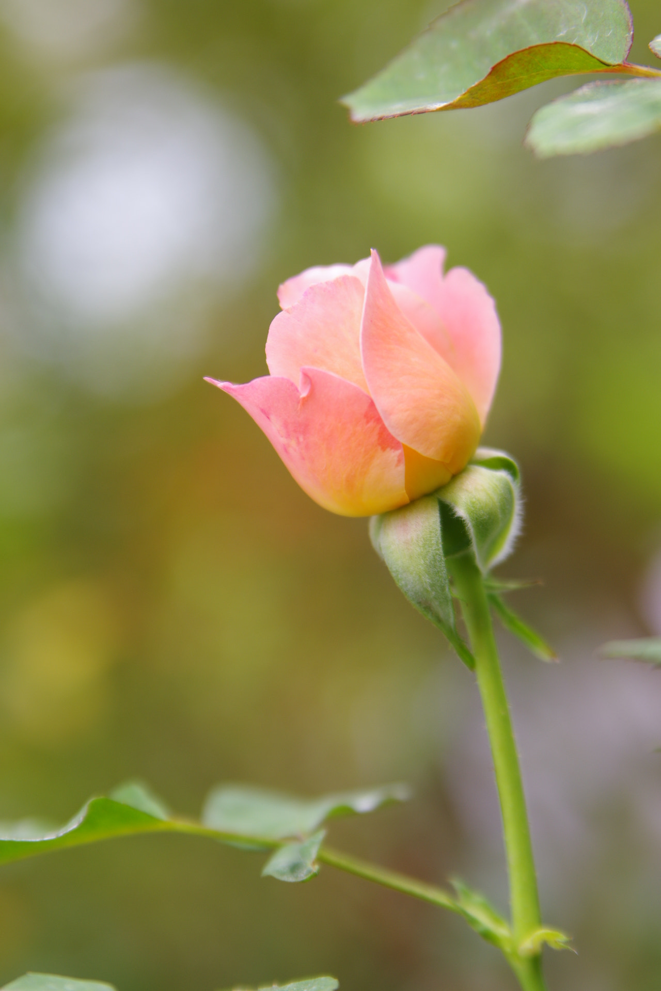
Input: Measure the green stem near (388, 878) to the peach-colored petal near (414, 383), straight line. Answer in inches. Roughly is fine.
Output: Approximately 3 inches.
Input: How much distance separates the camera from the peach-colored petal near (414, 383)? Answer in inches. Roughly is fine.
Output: That's 5 inches.
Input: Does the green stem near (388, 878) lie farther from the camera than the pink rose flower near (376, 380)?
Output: Yes
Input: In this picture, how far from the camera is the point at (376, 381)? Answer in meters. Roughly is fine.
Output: I'd estimate 0.13 meters.
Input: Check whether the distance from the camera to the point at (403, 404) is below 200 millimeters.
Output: Yes
